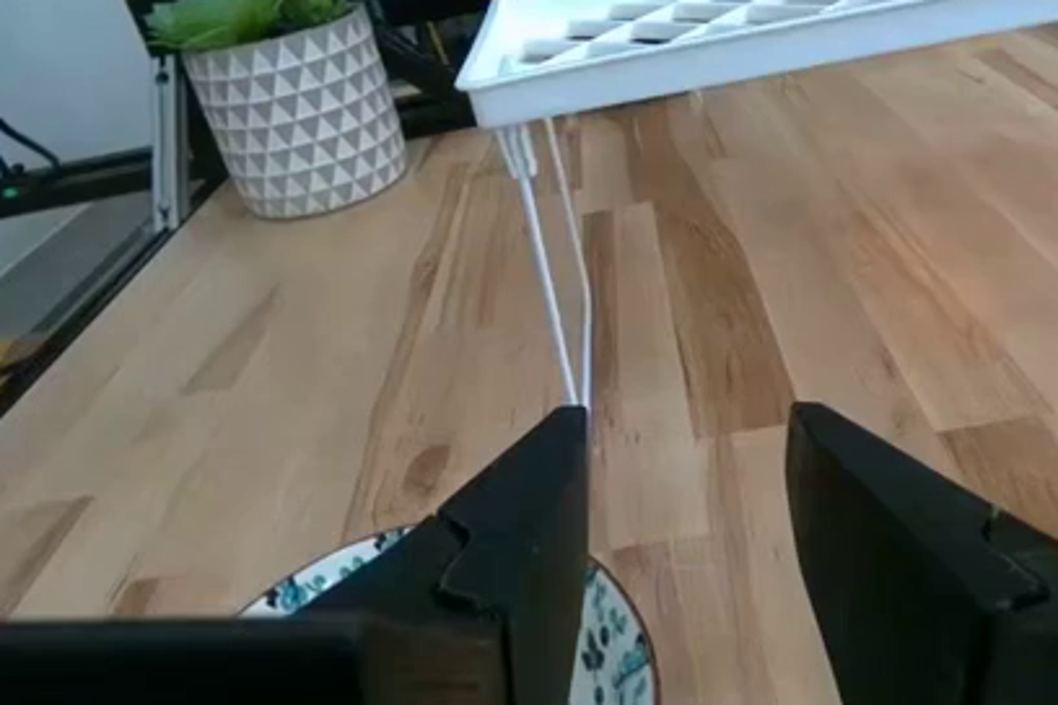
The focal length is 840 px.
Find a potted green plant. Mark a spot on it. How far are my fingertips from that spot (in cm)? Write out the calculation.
Where the fingertips would meet: at (695, 435), depth ≈ 10.9 cm
Potted green plant: at (270, 37), depth ≈ 58.7 cm
Forward = object depth - fingertip depth = 58.7 - 10.9 = 47.8 cm
Right of the fingertips ≈ -25.3 cm
Down from the fingertips ≈ -19.9 cm
Total distance = √(forward² + right² + down²) = √(47.8² + (-25.3)² + (-19.9)²) = 57.6 cm
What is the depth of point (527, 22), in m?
0.35
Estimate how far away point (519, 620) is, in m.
0.06
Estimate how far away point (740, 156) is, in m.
0.57
